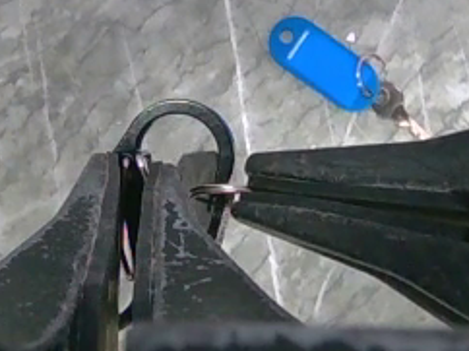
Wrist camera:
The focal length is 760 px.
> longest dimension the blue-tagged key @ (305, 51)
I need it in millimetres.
Approximately 48 millimetres
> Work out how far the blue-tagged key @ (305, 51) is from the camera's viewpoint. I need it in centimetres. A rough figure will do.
Approximately 30 centimetres
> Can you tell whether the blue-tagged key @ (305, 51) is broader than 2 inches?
No
